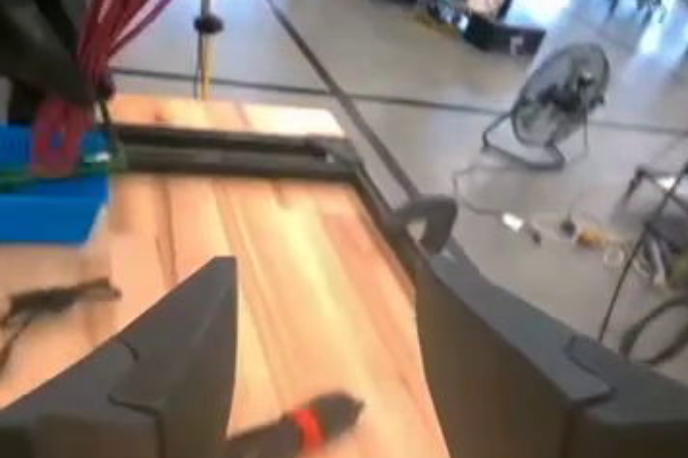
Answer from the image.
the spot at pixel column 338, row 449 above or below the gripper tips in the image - Below
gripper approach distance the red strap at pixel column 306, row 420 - 250 mm
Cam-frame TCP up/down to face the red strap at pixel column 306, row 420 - Down
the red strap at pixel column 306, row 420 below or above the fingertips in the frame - Below
